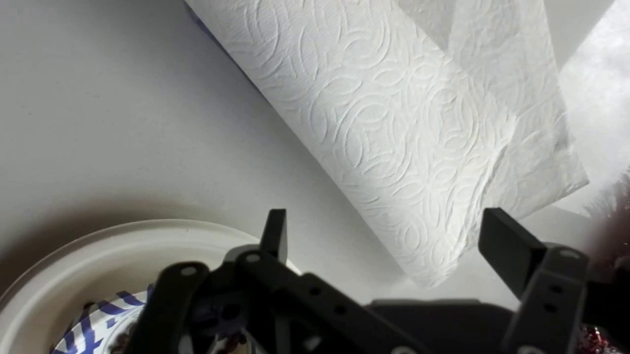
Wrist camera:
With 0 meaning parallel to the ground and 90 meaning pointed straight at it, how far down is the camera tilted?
70°
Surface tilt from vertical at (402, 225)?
76°
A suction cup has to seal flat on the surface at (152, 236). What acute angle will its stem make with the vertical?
15°
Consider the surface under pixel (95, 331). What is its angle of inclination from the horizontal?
51°
